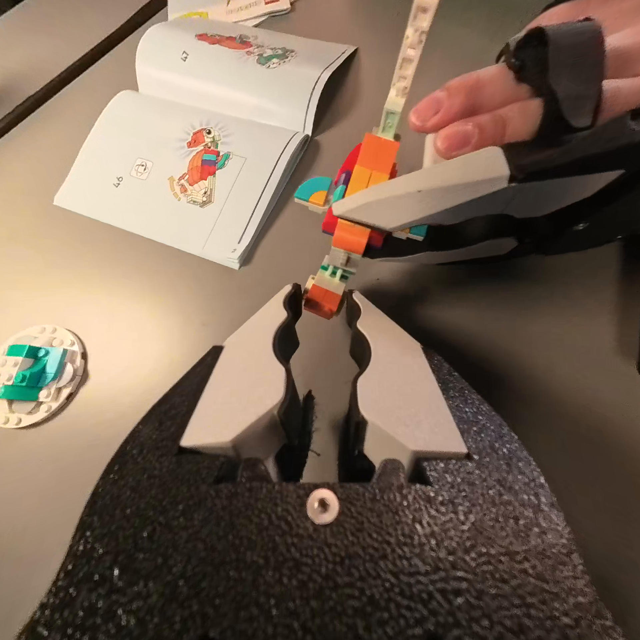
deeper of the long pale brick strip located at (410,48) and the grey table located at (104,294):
the grey table
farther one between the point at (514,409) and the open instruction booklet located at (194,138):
the open instruction booklet located at (194,138)
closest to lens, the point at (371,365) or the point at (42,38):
the point at (371,365)
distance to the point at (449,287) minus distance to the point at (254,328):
0.07 meters
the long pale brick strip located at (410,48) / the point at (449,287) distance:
0.12 meters
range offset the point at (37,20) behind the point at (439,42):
0.06 meters
